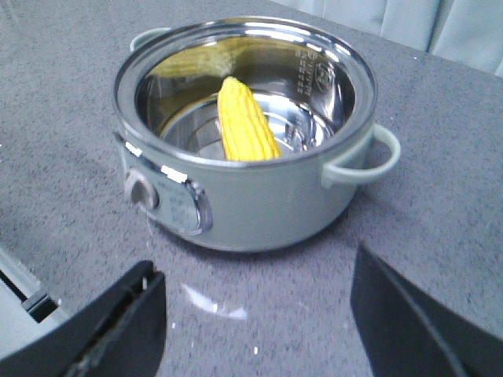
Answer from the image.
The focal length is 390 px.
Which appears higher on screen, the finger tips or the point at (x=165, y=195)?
the point at (x=165, y=195)
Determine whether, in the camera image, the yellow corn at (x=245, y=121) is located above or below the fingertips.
above
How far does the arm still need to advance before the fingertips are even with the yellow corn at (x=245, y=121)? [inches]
10.8
